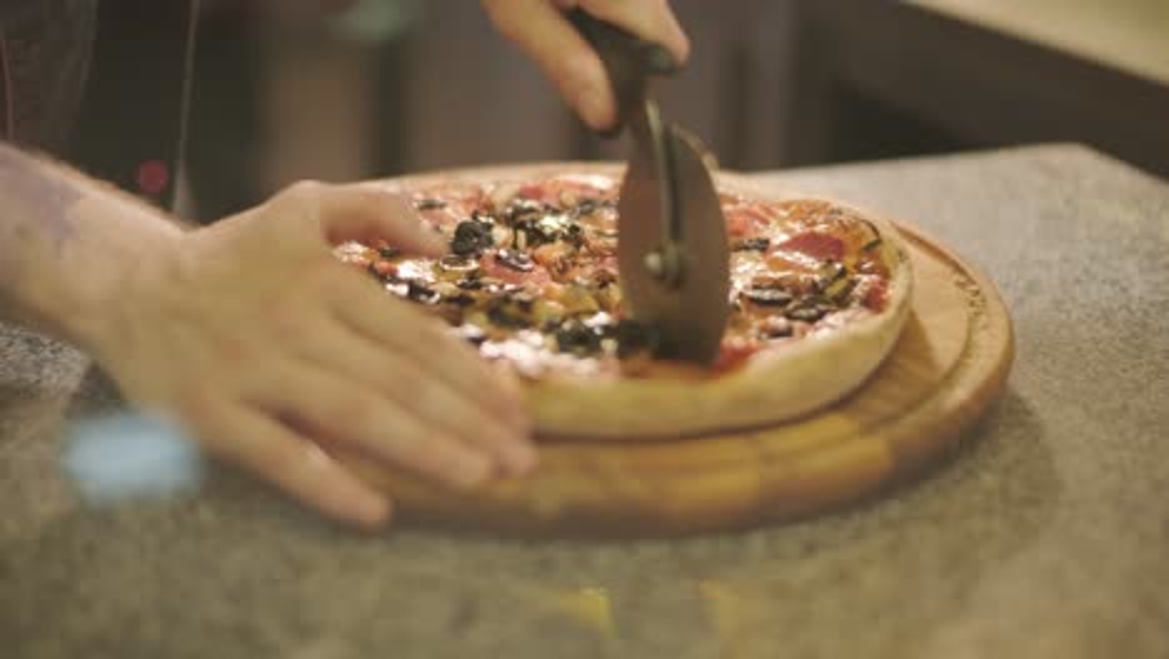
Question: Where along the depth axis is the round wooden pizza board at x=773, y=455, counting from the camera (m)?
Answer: approx. 0.815 meters

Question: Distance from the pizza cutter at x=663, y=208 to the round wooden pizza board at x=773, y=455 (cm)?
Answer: approx. 11.3 centimeters

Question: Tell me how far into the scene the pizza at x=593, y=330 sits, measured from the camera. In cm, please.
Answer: approx. 88.1 centimeters

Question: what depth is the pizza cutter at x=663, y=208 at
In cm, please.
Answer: approx. 82.1 centimeters

